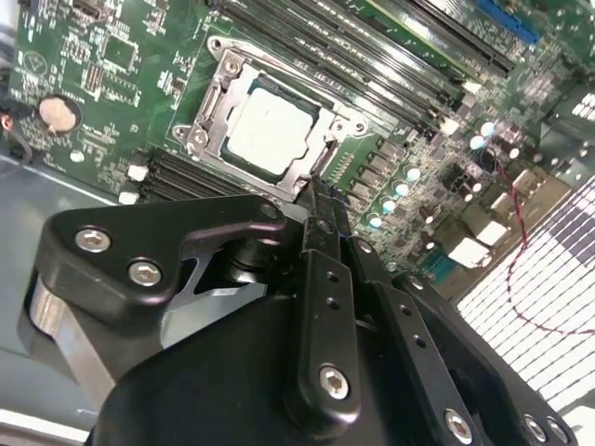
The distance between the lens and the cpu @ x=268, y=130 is 22 cm.
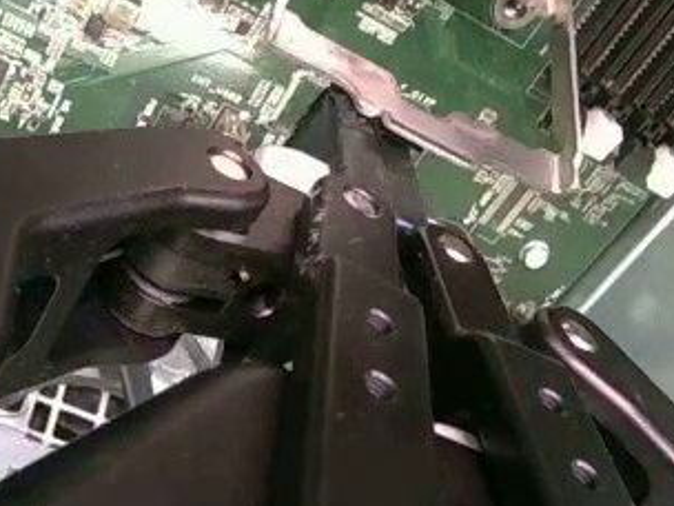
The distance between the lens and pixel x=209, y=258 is 11 cm.
